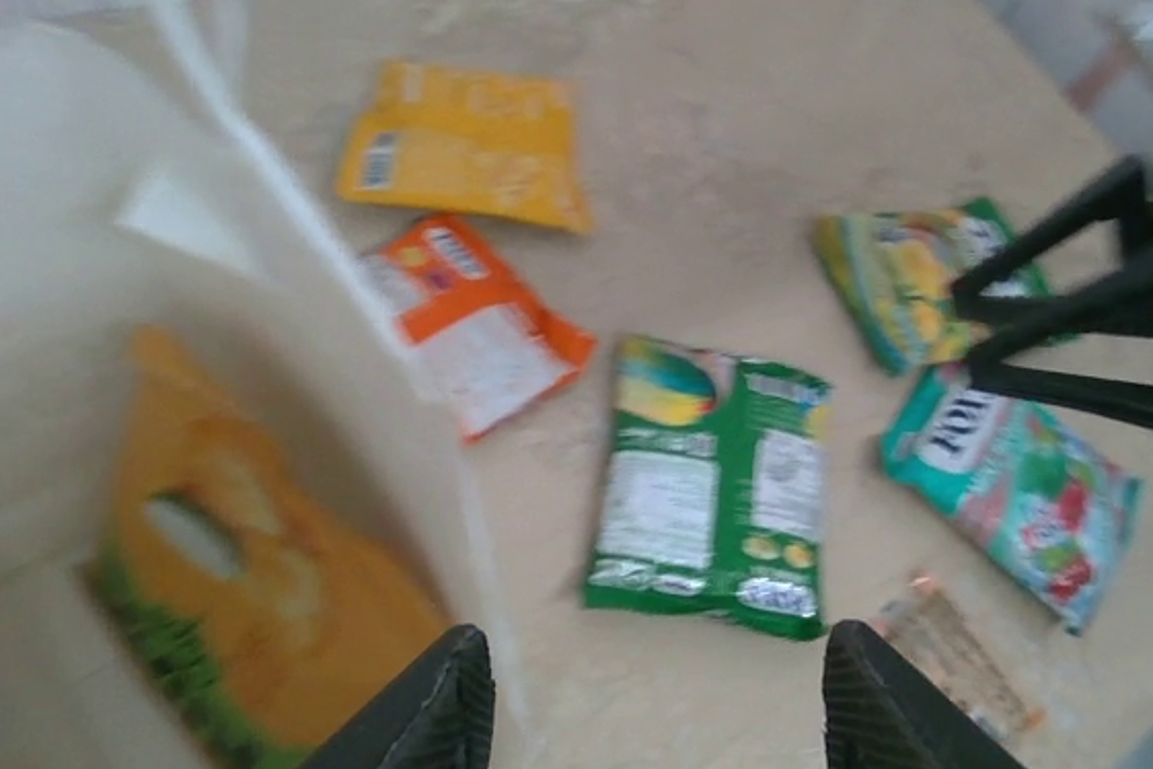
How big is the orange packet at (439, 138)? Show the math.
Actual span: about 14.0 cm
Edges: (354, 126), (574, 157)
Apparent span = sqrt((574 - 354)^2 + (157 - 126)^2) = 222 px
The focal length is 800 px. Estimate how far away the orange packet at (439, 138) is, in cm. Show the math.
Depth = focal length * actual span / apparent span = 800 * 14.0 / 222 = 50.5 cm
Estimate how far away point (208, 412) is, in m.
0.275
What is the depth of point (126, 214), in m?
0.232
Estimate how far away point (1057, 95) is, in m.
0.739
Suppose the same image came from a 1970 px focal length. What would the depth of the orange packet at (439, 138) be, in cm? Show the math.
Depth = focal length * actual span / apparent span = 1970 * 14.0 / 222 = 124.2 cm
